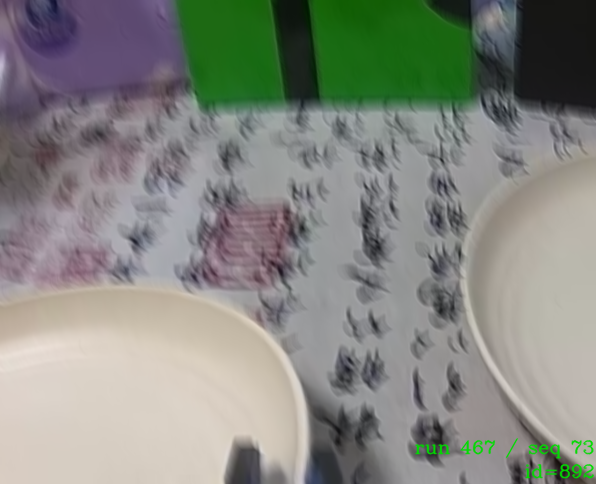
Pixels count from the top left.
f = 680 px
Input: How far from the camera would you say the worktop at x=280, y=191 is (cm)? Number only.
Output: 34.6
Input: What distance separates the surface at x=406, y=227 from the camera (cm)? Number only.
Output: 31.3
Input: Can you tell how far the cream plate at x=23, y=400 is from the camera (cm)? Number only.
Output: 20.8
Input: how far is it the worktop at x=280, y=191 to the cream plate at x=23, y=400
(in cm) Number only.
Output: 17.8
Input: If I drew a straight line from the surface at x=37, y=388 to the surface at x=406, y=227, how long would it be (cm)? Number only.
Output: 18.0
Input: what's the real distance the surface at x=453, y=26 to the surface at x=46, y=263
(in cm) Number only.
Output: 26.0
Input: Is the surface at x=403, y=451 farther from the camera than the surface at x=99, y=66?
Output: no
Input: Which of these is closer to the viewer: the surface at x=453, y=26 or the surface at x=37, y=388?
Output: surface at x=37, y=388
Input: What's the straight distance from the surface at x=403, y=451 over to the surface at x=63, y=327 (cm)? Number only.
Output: 12.3
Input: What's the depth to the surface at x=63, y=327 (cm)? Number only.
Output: 22.1
